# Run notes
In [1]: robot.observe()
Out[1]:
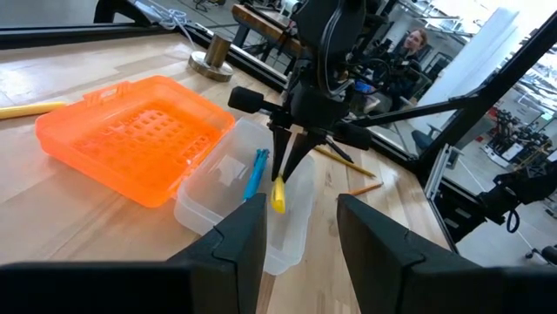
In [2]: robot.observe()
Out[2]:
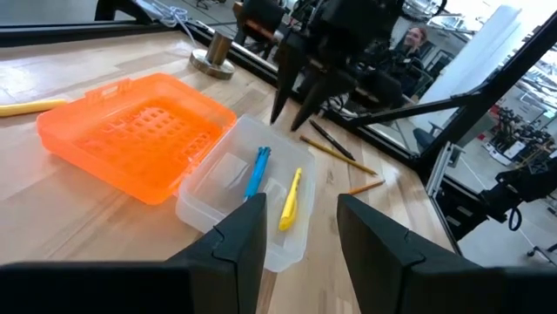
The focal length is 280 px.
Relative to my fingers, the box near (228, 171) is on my left.
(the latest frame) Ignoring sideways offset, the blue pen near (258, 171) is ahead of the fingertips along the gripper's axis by twenty-five centimetres.
